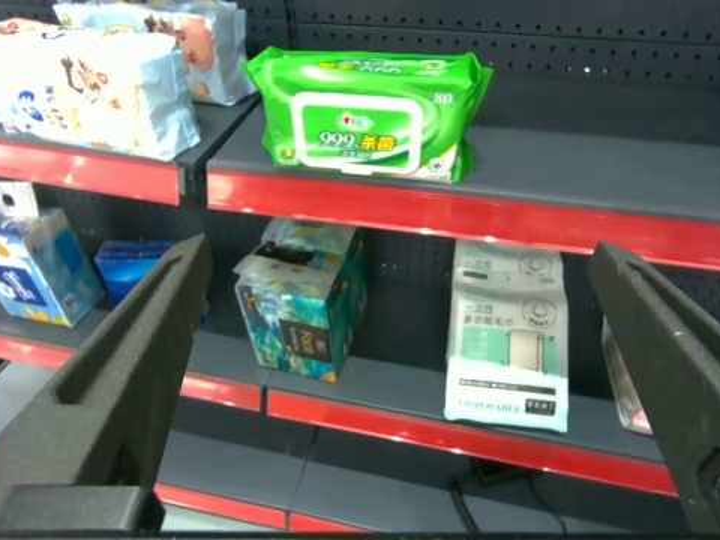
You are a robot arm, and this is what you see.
- the green wipes pack at (366, 114) width estimate: 4.1 in
- longest extent of the green wipes pack at (366, 114): 7.1 in
- deeper of the green wipes pack at (366, 114) and the white pouch at (509, 333): The white pouch
- measured distance the green wipes pack at (366, 114) to the white pouch at (509, 333): 16.4 in
